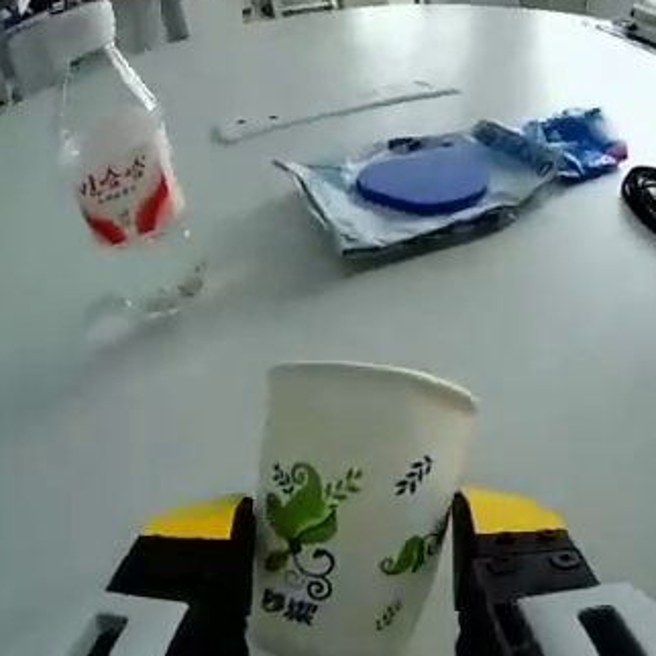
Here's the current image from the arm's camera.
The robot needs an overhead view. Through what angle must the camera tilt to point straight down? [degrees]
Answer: 38°
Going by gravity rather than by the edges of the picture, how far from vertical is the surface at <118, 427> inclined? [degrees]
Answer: 90°
